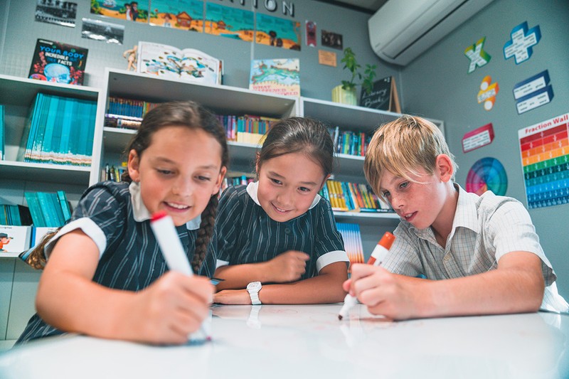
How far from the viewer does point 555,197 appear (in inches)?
81.0

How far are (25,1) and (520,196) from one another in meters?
3.29

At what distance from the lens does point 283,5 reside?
3070mm

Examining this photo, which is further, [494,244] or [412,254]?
[412,254]

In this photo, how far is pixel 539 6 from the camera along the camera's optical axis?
2203 mm

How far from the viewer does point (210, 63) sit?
97.8 inches

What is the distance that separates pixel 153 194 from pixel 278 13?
2748 mm

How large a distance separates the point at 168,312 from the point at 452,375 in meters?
0.29

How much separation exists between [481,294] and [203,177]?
569 millimetres

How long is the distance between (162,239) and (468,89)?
2.83m

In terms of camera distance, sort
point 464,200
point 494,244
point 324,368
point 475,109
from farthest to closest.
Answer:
point 475,109
point 464,200
point 494,244
point 324,368

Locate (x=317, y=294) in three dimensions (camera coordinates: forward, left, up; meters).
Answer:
(1.07, -0.09, -0.30)

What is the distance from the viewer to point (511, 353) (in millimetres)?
436

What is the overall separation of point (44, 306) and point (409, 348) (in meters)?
0.48

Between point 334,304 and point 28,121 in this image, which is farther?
point 28,121

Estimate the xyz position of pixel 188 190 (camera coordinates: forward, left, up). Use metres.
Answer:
(0.70, 0.18, 0.00)

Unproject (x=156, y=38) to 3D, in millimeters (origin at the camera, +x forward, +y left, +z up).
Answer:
(2641, 899, 1056)

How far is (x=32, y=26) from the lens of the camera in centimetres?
235

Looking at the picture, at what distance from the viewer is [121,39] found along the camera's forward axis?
2.55m

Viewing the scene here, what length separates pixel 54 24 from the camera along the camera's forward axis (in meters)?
2.40

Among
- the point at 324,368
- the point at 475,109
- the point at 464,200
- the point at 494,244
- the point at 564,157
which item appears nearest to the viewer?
the point at 324,368

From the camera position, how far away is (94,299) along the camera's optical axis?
18.4 inches

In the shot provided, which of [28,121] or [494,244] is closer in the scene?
[494,244]
